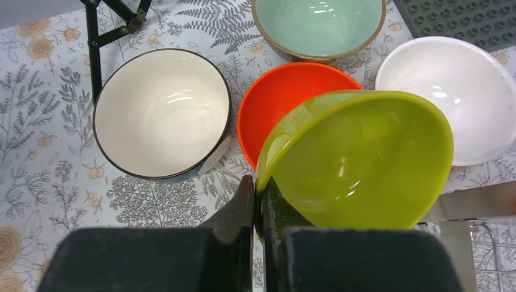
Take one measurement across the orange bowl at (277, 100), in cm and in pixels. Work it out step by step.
Actual size ≈ 10.0 cm
Edges: (238, 137), (331, 67)
Apparent size = √((331 - 238)² + (137 - 67)²) = 116 px
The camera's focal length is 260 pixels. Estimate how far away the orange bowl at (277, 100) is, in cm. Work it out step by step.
Distance from the camera = focal length × actual size / apparent size = 260 × 10.0 / 116 = 22.4 cm
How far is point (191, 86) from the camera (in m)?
0.25
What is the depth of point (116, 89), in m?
0.23
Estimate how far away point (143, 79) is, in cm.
23.8
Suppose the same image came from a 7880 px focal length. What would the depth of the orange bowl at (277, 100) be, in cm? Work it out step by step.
Distance from the camera = focal length × actual size / apparent size = 7880 × 10.0 / 116 = 679.3 cm
